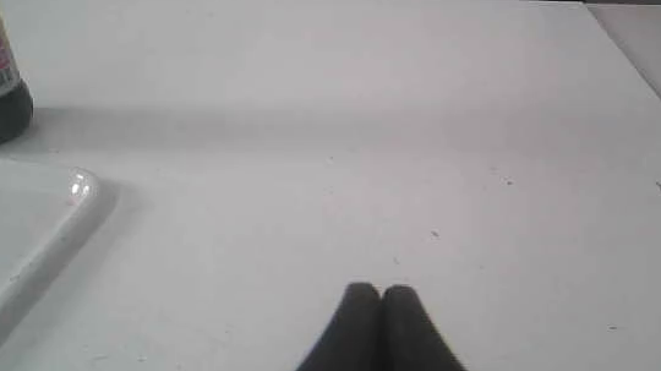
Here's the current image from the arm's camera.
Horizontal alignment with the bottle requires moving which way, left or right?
left

